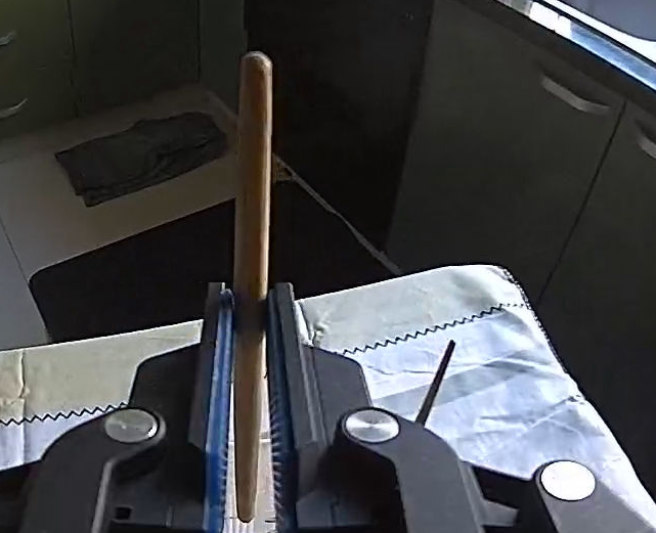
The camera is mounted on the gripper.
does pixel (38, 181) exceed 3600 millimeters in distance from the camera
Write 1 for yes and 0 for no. 0
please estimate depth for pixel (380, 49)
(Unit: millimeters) Around 1201 millimeters
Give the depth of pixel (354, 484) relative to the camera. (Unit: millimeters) Around 84 millimeters
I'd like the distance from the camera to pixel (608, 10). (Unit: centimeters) Around 112.0 centimeters
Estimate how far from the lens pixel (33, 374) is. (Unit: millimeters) Around 478 millimeters
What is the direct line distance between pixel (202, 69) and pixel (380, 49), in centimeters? Around 89.8 centimeters
